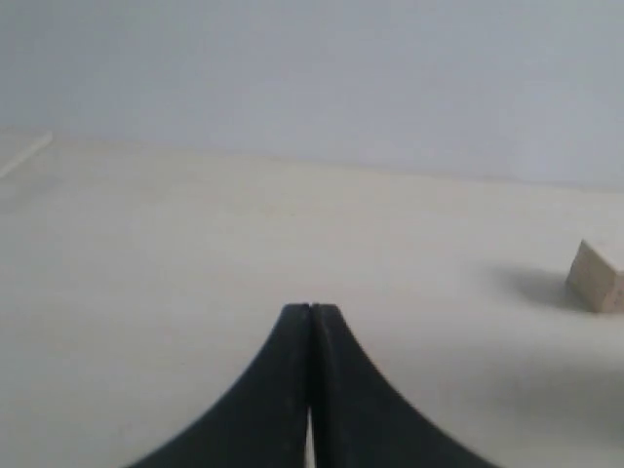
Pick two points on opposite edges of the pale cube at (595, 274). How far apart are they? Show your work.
True span ≈ 6.6 cm
Endpoints: (595, 243), (595, 312)
Span in the image = 312 - 243 = 69 px
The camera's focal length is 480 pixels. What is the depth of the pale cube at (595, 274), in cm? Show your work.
Distance from the camera = focal length * true span / span in the image = 480 * 6.6 / 69 = 45.9 cm
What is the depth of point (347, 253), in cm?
50.8
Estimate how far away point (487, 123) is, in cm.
64.3
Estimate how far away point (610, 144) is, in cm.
65.0
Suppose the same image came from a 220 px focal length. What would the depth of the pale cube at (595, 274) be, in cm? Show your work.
Distance from the camera = focal length * true span / span in the image = 220 * 6.6 / 69 = 21.0 cm
